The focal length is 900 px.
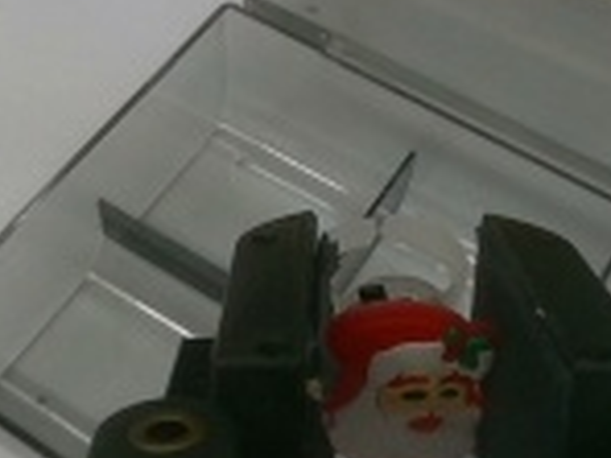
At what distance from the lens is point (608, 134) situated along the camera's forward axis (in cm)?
28.2

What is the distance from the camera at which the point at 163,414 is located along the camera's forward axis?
73 millimetres

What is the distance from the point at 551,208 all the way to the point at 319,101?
0.069 metres

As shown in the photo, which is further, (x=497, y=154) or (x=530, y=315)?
(x=497, y=154)

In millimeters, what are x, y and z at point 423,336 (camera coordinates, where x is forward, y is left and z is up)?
(88, -12, -11)

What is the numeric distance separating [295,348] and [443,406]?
0.86 inches

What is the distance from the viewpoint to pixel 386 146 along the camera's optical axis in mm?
248

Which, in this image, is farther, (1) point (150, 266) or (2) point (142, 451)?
(1) point (150, 266)

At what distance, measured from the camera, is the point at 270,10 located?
245 mm

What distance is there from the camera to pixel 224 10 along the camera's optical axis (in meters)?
0.242

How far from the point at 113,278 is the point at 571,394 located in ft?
0.602

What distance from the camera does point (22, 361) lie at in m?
0.230

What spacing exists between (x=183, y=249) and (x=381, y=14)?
0.115m

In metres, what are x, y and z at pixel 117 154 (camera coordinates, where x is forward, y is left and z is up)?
(0.226, 0.047, 0.019)

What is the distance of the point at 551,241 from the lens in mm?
96

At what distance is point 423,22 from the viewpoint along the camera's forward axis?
30.2 centimetres

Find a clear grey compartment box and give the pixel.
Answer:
[55,249]

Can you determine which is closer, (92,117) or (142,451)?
(142,451)
